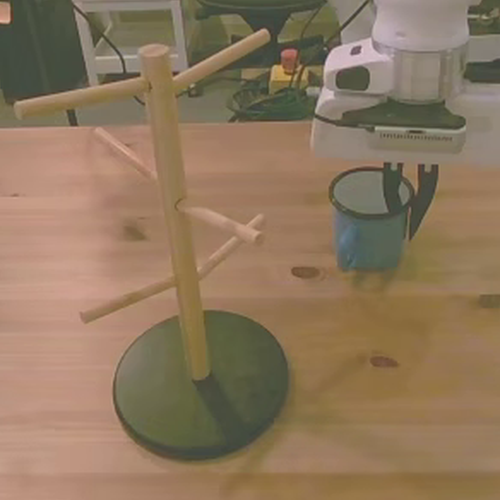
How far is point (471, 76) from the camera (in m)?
0.620
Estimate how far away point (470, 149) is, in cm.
64.3
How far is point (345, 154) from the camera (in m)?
0.669
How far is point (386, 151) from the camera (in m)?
0.659
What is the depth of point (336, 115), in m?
0.649
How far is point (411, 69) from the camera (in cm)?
58.7
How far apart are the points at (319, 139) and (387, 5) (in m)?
0.150
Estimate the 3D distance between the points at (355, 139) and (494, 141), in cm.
13.0
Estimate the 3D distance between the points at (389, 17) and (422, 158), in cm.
14.7
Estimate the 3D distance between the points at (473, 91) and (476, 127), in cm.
3.5
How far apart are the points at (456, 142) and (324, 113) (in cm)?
12.8
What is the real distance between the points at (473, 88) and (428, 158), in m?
0.079
